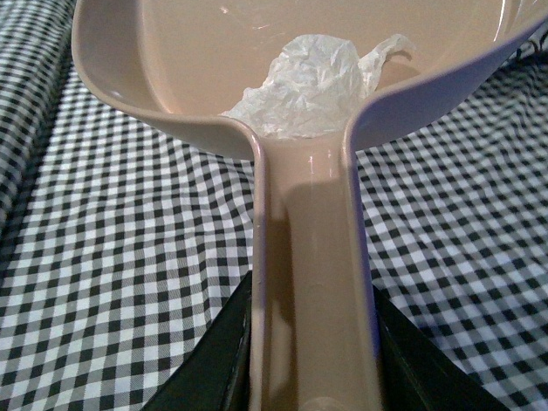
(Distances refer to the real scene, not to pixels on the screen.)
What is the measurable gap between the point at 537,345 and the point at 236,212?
0.300 meters

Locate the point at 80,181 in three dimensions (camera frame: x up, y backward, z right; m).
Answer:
(0.029, -0.431, -0.241)

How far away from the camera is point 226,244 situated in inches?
13.94

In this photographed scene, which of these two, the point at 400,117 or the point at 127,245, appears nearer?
the point at 400,117

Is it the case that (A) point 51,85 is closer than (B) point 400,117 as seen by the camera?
No

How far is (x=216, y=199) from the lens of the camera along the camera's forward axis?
1.297 ft

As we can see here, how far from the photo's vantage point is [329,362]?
0.260ft

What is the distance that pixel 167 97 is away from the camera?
19.6 centimetres

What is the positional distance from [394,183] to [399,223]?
6.2 cm

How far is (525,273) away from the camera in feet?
1.109

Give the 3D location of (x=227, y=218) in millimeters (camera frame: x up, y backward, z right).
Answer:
(-14, -381, -51)

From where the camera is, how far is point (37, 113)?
18.79 inches

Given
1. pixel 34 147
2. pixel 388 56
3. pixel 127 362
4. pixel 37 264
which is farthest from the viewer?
pixel 34 147

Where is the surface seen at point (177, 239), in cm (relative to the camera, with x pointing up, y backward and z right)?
(-3.6, -36.2, -10.0)

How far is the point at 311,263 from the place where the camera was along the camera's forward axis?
0.297 ft

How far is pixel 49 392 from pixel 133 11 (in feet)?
0.935

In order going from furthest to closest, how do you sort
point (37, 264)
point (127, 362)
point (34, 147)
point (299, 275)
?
point (34, 147) → point (37, 264) → point (127, 362) → point (299, 275)

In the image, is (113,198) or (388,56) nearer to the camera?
(388,56)

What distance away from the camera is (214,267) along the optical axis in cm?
33.6

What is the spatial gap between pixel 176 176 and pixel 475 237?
0.347 m

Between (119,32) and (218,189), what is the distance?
0.224 m

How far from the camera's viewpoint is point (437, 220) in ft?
1.268

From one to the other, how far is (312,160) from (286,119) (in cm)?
4.7
